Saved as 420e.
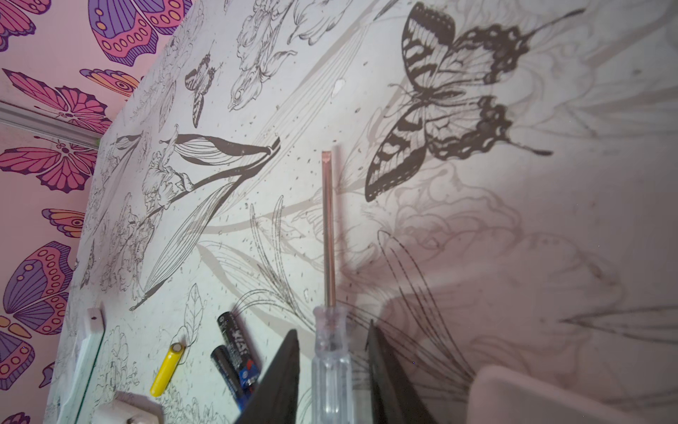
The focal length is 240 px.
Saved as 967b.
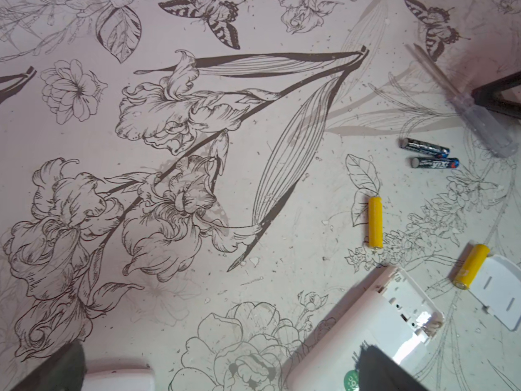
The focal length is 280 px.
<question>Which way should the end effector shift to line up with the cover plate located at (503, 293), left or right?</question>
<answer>Right</answer>
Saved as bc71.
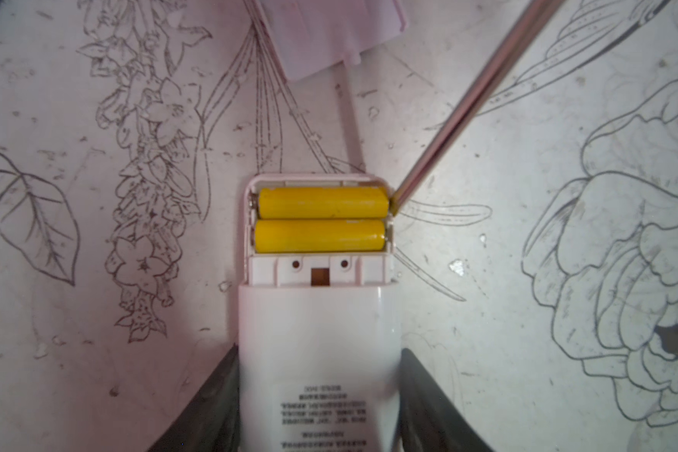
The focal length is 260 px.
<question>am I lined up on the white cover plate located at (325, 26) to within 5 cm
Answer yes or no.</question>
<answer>No</answer>
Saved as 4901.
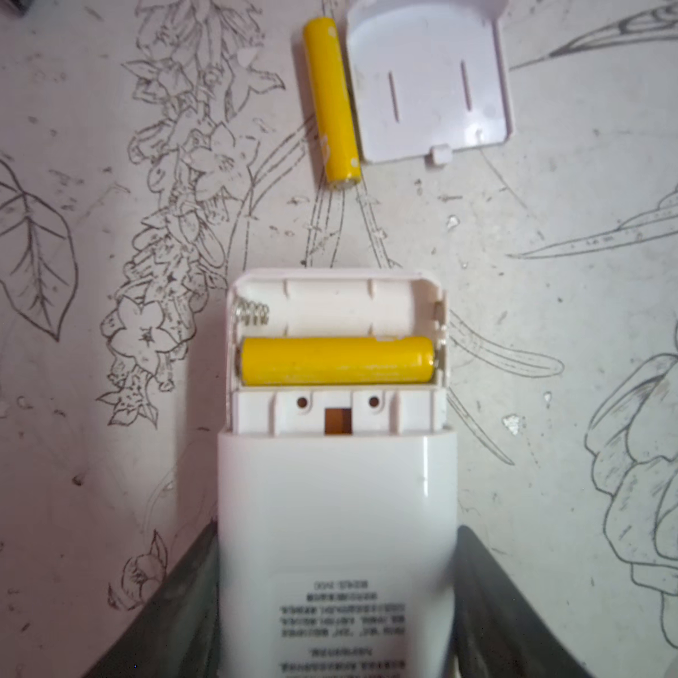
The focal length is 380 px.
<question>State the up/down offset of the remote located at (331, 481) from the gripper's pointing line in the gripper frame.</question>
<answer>Up: 2.6 cm</answer>
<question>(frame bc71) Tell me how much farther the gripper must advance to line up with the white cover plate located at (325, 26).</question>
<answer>5.2 cm</answer>
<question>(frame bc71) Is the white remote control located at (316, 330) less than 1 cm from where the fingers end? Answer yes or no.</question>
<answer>No</answer>
